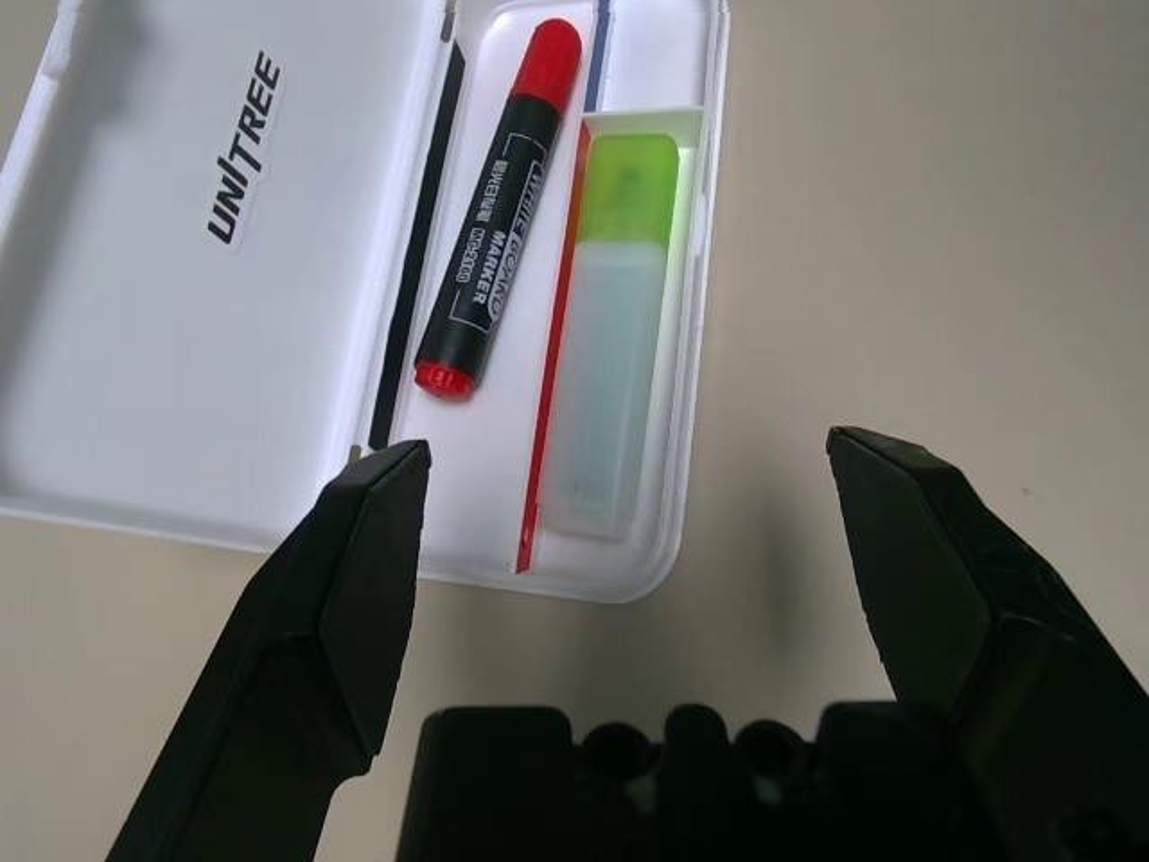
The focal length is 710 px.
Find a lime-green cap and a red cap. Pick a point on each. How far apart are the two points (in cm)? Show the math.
Lime-green cap: pixel (632, 169), depth: about 20.0 cm
Red cap: pixel (548, 70), depth: about 21.5 cm
Gap in the image plane: about 4.3 cm
Depth gap = 21.5 - 20.0 = 1.5 cm
Distance = sqrt(gap in the image plane^2 + depth gap^2) = sqrt(4.3^2 + 1.5^2) = 4.6 cm
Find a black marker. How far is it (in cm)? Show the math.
Pixel: (489, 250)
Opposite edges: (473, 198), (530, 218)
Apparent span = sqrt((530 - 473)^2 + (218 - 198)^2) = 60 px
True span: about 1.7 cm
Depth = focal length * true span / apparent span = 710 * 1.7 / 60 = 20.1 cm
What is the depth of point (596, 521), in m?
0.180
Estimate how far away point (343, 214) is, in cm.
20.2
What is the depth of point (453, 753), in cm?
6.3
